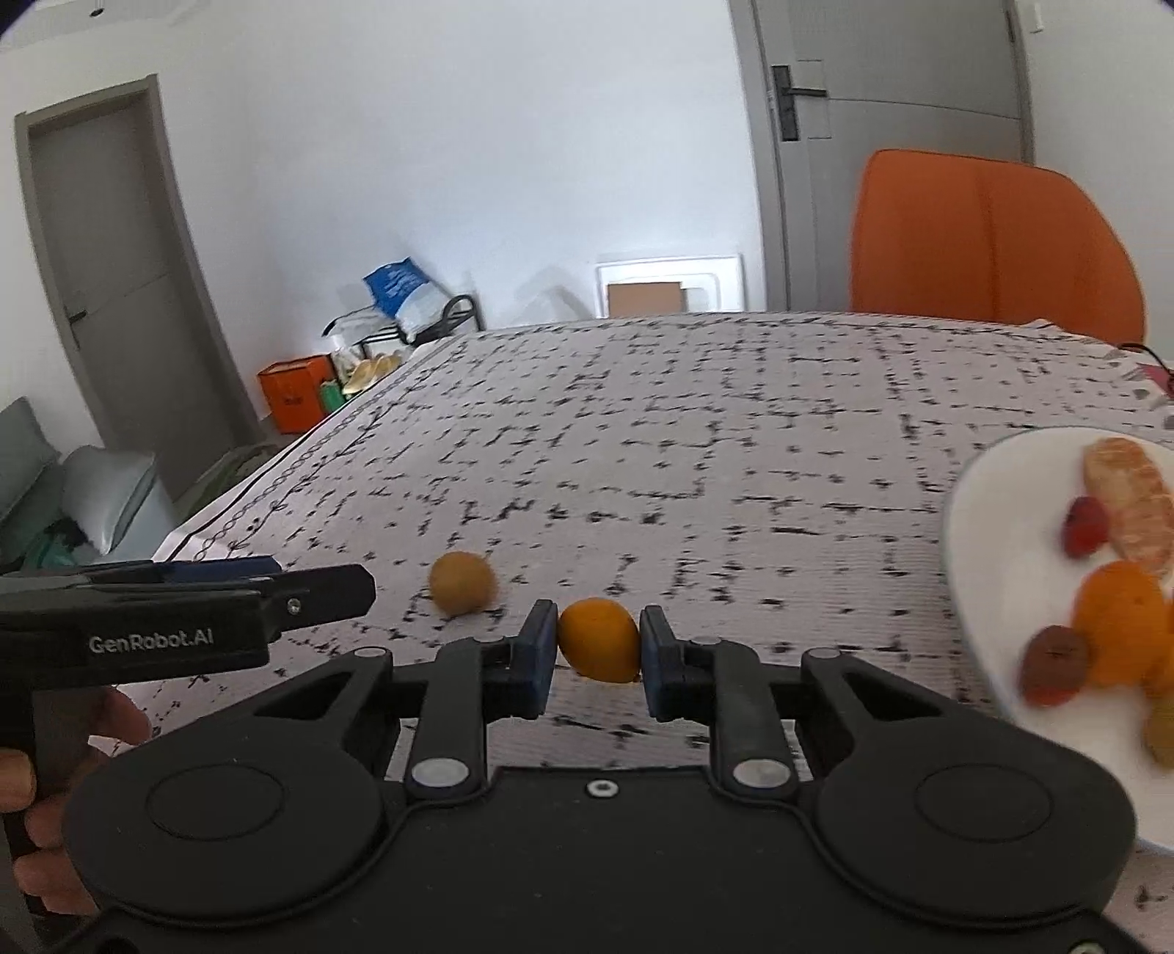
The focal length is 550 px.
The horizontal direction the plate @ (1009, 571) must move in the image to reach the yellow fruit @ (462, 584) is left.
To reach the small orange @ (596, 630), the plate @ (1009, 571) would have to move horizontally in the image, toward the left.
the yellow fruit @ (462, 584) is the destination; in depth from the camera, the small orange @ (596, 630) goes farther
